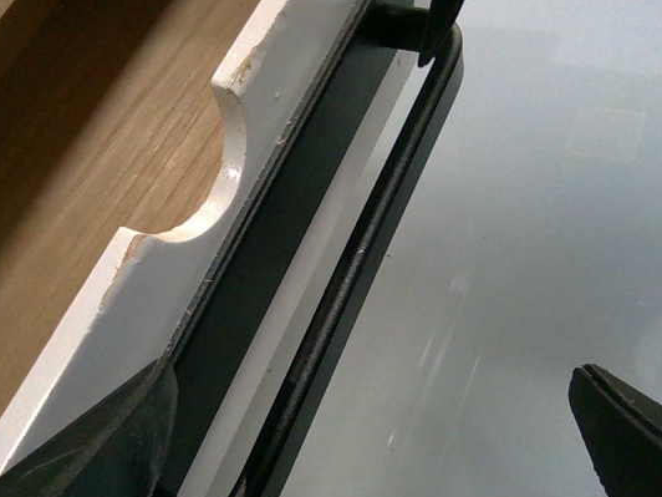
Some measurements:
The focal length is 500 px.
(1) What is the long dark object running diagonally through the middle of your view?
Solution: A black bar handle
(2) Who is nearer to the camera, the point at (255, 123) or the point at (95, 44)?
Solution: The point at (255, 123)
(3) In this image, which is closer: the point at (263, 23) or the point at (381, 380)?
Solution: The point at (263, 23)
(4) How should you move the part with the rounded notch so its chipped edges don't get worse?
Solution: Slowly and gently, without knocking it
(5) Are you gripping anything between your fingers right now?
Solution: No, your fingers are wide apart and nothing is gripped.
(6) How far does the camera sit from the bar handle at (352, 273)? Measure in metres.
Solution: About 0.125m
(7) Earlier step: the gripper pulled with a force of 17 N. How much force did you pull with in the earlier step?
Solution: 17 N
